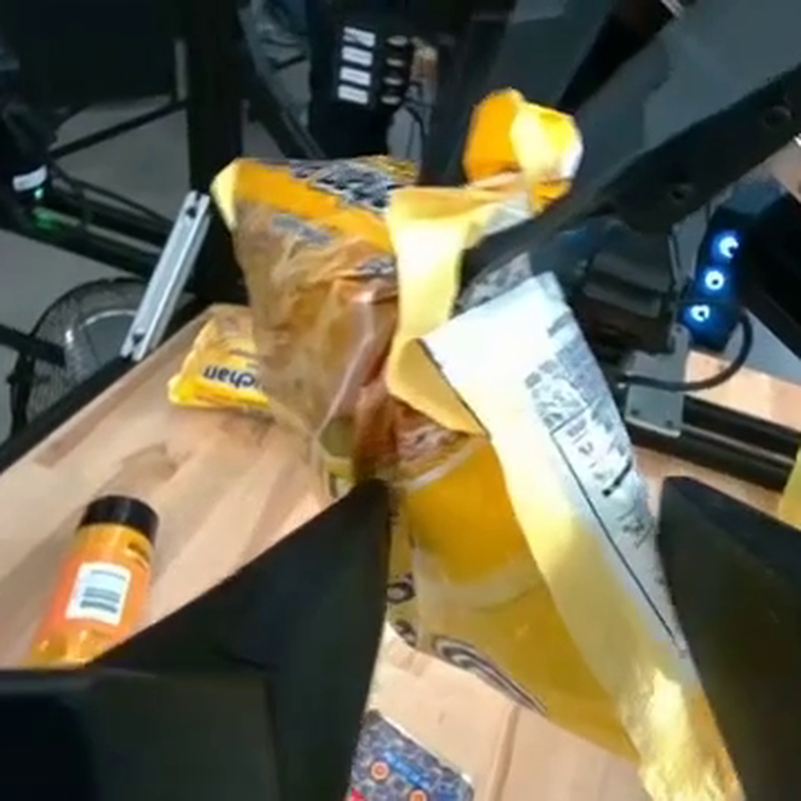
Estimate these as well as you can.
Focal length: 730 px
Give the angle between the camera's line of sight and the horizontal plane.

About 40°

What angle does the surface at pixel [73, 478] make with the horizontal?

About 0°

